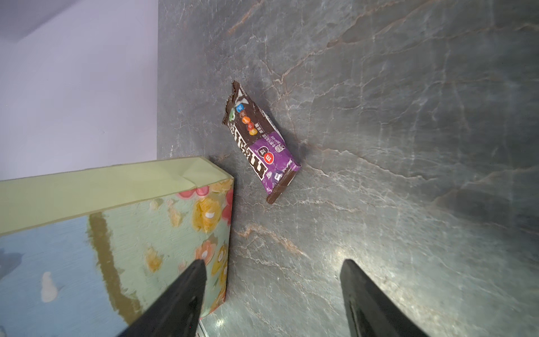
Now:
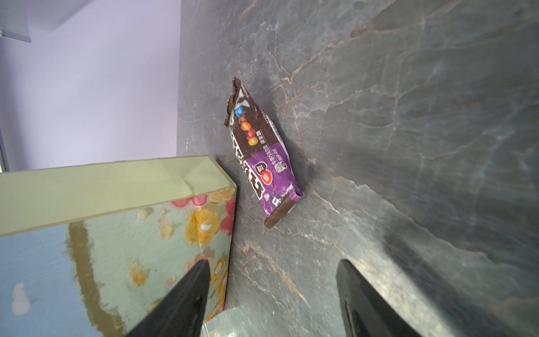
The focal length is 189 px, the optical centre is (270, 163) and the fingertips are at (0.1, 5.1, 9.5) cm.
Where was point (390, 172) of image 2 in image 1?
[362, 137]
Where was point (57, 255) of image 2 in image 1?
[80, 244]
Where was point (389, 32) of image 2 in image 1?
[353, 44]
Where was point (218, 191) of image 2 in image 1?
[218, 182]
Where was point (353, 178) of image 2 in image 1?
[337, 147]
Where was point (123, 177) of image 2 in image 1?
[124, 177]
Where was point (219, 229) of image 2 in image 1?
[220, 217]
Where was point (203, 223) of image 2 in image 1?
[207, 211]
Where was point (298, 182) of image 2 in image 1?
[295, 159]
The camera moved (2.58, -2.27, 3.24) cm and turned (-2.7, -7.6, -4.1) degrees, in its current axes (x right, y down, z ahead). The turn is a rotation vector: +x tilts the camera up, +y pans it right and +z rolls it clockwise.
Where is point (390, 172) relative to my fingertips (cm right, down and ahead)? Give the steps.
Match in image 1: (362, 137)
Lens distortion: small, but non-square pixels can throw off triangulation
Depth ≈ 9.6 cm
Right of the camera = (x - centre x) × depth / focal length = (390 - 270) × 9.6 / 189 = 6.1 cm
Down from the camera = (y - centre y) × depth / focal length = (172 - 163) × 9.6 / 189 = 0.5 cm
Offset = (right, down, depth) - fingertips = (6.1, 0.5, 9.6) - (0.1, 5.1, 9.5) = (6.0, -4.6, 0.1) cm
Between the fingers? no
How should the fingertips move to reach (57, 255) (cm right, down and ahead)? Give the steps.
Match in image 1: (80, 244)
Lens distortion: small
Without the rotation = (80, 244) rotated by (2.7, 7.6, 4.1) degrees = (123, 214)
Parallax in x = 123 - 57 = 66 px
Pixels from centre = 123 - 270 = -147 px
Depth = (focal length × move right - pixels from centre × move ahead) / parallax = (189 × 2.58 - (-147) × 3.24) / 66 = (487.62 - (-476.28)) / 66 = 963.9 / 66 = 14.6 cm
Right of the camera ≈ -16.5 cm
Down from the camera ≈ 6.6 cm
Offset = (right, down, depth) - fingertips = (-16.5, 6.6, 14.6) - (0.1, 5.1, 9.5) = (-16.6, 1.5, 5.1) cm
Between the fingers? no
